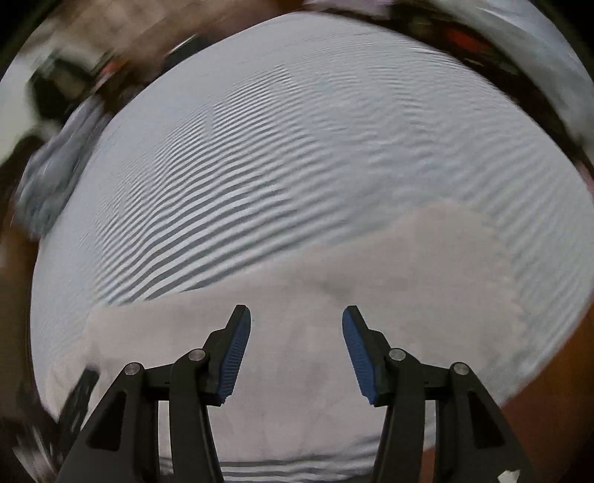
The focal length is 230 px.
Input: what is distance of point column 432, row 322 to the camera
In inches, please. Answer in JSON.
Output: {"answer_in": 6.2}
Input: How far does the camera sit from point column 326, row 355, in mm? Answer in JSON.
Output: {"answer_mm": 176}
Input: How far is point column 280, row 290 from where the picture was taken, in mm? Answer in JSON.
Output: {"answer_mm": 209}
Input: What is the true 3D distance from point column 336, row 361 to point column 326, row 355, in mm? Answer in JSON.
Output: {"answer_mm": 11}
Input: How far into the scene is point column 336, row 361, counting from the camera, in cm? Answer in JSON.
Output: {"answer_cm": 17.2}
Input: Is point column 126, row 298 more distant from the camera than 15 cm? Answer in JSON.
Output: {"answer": true}
